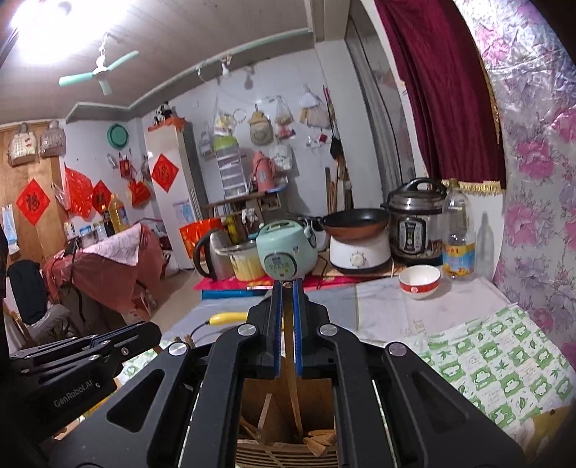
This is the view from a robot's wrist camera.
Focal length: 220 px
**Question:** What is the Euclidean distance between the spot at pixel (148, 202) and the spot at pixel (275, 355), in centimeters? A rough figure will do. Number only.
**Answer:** 319

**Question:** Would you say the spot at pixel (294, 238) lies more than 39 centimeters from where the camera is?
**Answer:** Yes.

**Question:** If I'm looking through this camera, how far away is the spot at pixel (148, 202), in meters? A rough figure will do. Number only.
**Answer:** 2.59

